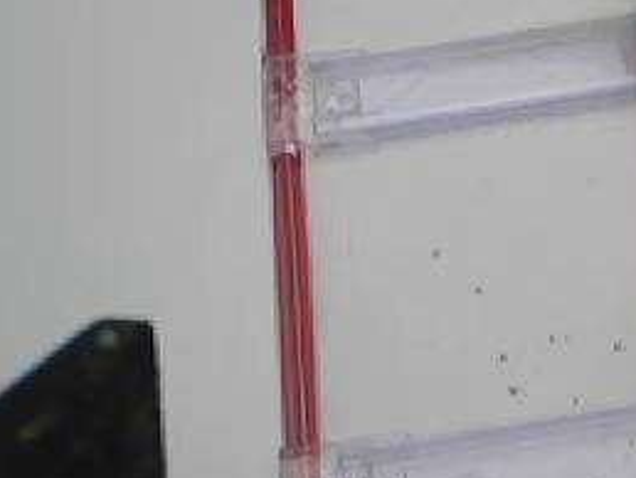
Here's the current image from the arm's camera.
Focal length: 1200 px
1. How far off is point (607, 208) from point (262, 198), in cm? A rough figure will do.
around 11 centimetres
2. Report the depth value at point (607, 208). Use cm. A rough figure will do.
around 37 centimetres
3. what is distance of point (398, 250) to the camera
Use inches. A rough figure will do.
around 15 inches
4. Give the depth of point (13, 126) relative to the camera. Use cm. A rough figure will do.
around 43 centimetres
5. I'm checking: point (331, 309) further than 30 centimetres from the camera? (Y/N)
Y
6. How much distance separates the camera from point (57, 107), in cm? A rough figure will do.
around 43 centimetres
